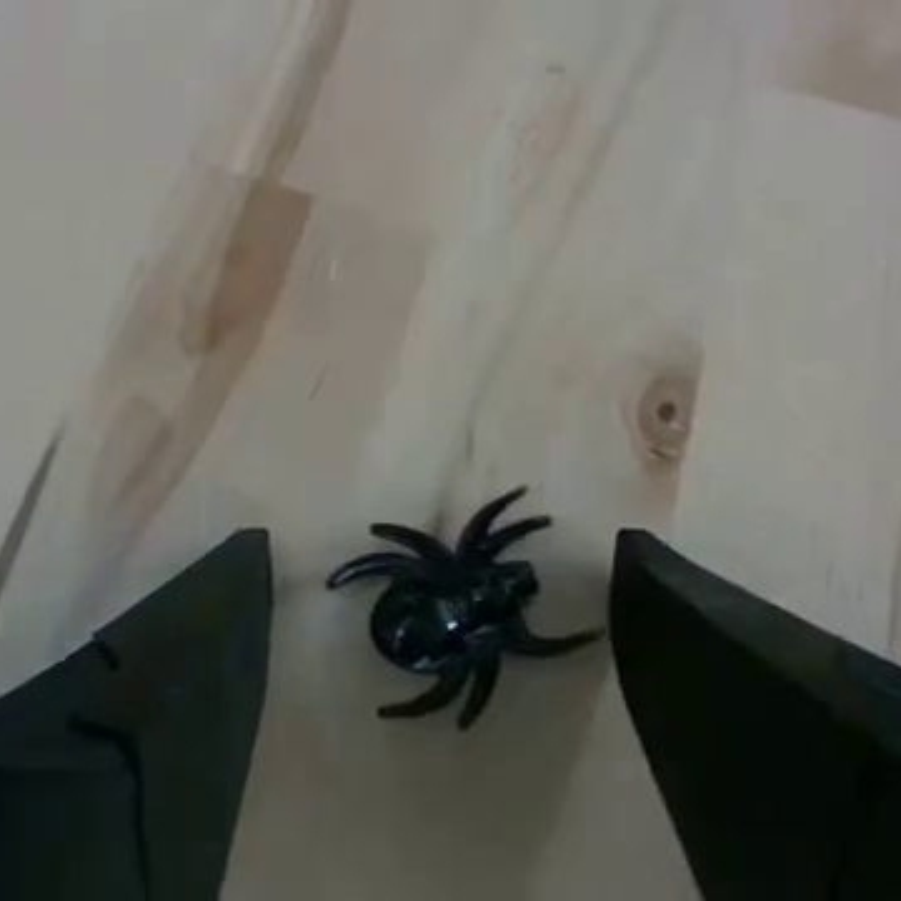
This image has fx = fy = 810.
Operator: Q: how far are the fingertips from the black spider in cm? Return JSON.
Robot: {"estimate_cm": 0.6}
